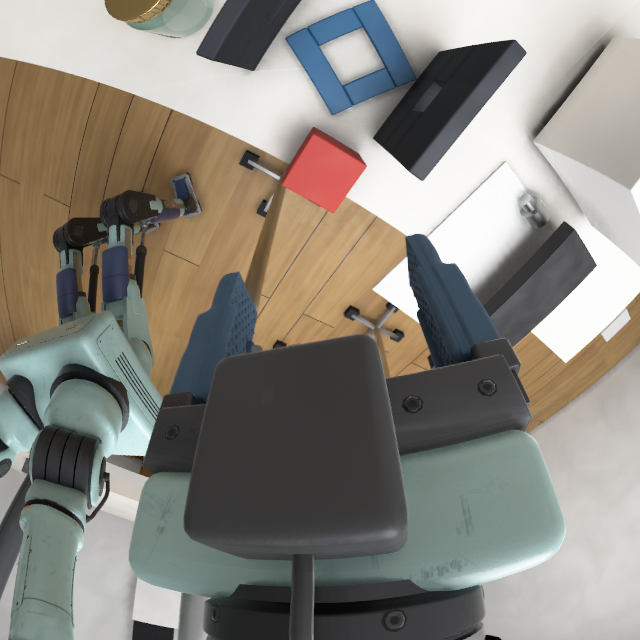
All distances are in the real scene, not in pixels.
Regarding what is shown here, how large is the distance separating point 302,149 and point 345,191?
0.191ft

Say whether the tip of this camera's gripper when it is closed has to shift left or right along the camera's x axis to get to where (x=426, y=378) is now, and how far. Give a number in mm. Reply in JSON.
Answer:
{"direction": "right", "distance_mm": 22}

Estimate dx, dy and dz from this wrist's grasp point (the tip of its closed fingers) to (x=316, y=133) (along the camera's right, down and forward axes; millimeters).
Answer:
(-6, -150, 105)

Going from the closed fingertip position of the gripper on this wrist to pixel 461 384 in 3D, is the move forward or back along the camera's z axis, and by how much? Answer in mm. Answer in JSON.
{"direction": "back", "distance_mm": 90}

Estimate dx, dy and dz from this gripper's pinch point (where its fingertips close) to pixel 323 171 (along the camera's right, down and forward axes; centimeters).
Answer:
(0.0, -11.7, 12.2)

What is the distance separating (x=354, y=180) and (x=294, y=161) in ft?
0.197

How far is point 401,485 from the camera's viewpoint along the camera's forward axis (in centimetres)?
3.6

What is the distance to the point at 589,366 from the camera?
174.1 centimetres

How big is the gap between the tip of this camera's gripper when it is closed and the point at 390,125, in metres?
0.214

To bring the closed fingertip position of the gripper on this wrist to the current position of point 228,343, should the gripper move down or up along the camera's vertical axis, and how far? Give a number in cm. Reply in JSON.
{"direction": "down", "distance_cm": 3.1}

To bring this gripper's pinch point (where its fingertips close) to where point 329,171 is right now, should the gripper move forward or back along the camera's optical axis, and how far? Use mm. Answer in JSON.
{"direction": "forward", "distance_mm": 122}

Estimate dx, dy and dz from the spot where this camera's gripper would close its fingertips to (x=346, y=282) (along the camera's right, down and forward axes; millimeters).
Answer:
(103, -128, 1119)

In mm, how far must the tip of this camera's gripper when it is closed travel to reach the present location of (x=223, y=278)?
50

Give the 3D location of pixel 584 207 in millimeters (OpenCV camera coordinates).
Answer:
(351, -149, 306)

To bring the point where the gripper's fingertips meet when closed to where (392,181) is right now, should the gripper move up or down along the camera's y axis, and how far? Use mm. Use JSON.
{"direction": "up", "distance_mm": 138}

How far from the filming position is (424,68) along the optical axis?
0.827 ft

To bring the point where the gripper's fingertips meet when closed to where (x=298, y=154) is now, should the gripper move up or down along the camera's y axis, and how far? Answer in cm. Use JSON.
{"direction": "up", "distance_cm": 13.6}

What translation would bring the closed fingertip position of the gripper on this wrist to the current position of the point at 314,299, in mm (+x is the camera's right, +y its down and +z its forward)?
(-26, -63, 1172)

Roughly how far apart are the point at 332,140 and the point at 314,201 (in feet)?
0.216

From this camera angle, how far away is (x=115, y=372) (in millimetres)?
463
